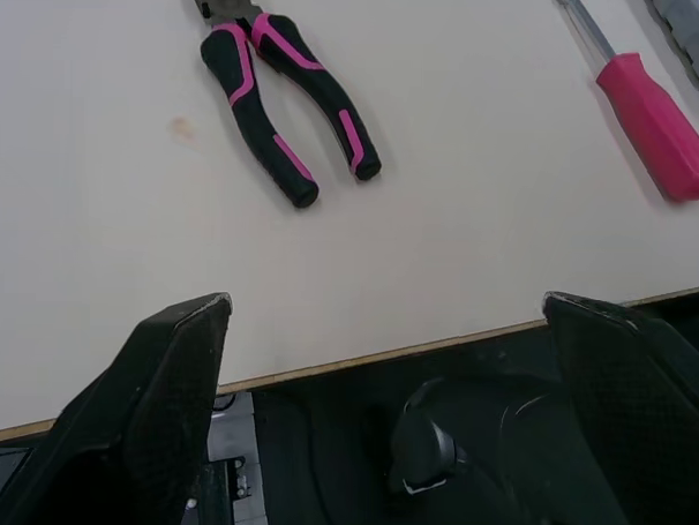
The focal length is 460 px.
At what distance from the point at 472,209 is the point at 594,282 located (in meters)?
0.07

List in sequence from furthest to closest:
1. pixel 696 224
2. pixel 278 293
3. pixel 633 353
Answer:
1. pixel 696 224
2. pixel 278 293
3. pixel 633 353

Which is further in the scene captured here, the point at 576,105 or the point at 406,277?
the point at 576,105

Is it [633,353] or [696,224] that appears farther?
[696,224]

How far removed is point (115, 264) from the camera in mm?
183

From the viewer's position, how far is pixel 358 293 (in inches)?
7.68

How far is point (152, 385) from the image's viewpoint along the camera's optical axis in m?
0.06

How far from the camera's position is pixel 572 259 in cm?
21.4

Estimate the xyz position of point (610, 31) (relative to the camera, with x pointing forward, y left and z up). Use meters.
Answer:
(0.272, -0.160, 0.141)

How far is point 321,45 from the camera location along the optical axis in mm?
237

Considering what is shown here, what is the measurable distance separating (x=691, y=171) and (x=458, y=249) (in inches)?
4.88

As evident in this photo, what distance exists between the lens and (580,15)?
0.27 m

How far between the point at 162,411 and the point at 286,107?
7.21 inches

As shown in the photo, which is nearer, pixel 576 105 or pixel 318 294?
pixel 318 294

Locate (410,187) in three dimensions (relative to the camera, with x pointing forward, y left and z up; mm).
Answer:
(216, -29, 36)

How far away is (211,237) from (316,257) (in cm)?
4.6

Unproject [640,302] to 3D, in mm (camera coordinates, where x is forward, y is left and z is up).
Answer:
(213, -139, -19)

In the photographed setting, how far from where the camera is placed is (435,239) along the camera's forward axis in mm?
208

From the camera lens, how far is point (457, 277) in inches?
8.02

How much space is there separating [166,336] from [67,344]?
5.05 inches

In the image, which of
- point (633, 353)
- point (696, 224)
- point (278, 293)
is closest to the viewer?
point (633, 353)

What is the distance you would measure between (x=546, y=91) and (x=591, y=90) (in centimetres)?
2.8

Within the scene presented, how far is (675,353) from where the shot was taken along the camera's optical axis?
66 millimetres
